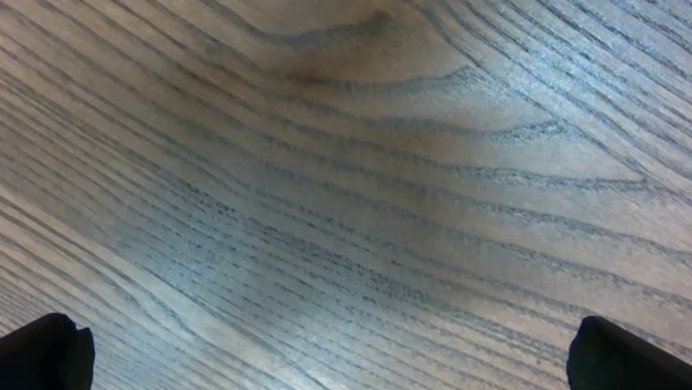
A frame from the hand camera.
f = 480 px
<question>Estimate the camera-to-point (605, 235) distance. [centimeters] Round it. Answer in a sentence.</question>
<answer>The camera sees point (605, 235) at a depth of 16 cm.</answer>
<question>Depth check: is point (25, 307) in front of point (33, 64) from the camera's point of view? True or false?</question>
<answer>false</answer>
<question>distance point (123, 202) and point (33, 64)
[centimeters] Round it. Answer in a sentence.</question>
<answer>The vector from point (123, 202) to point (33, 64) has a length of 6 cm.</answer>
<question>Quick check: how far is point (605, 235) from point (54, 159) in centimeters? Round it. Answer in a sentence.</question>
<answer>The 3D distance between point (605, 235) and point (54, 159) comes to 19 cm.</answer>
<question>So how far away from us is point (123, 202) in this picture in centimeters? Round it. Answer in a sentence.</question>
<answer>From where the picture was taken, point (123, 202) is about 17 cm away.</answer>
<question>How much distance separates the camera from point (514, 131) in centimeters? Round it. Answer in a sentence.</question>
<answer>The camera sees point (514, 131) at a depth of 15 cm.</answer>
